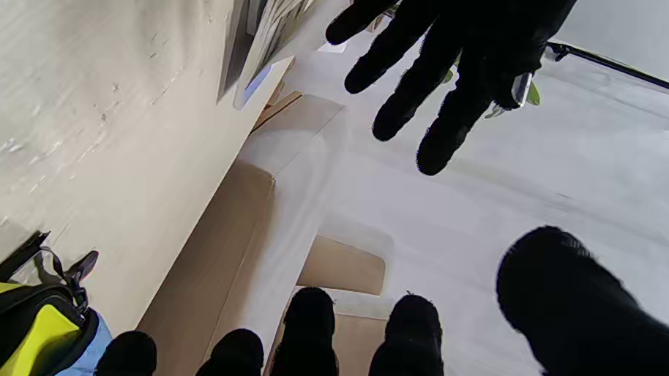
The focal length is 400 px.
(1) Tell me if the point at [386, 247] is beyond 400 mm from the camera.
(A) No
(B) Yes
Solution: (B) Yes
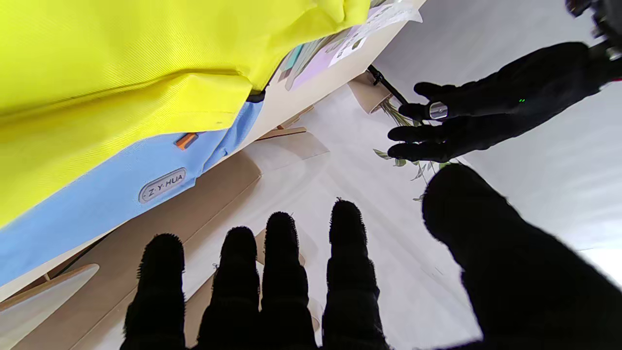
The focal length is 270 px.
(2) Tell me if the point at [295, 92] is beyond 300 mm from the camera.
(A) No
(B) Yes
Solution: (B) Yes
